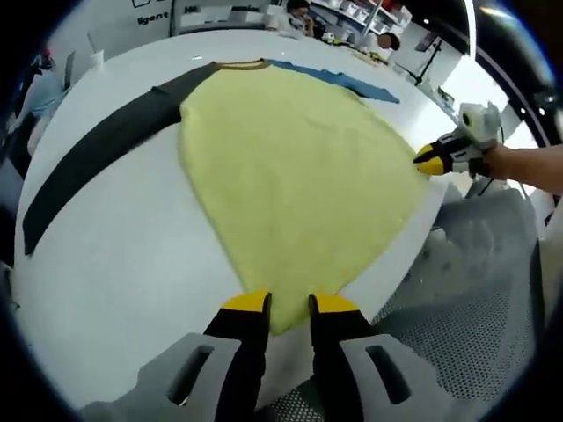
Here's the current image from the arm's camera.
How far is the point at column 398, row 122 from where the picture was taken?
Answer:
13.4 in
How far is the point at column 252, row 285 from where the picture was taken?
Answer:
4.8 in
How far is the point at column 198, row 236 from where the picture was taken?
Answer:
5.1 in
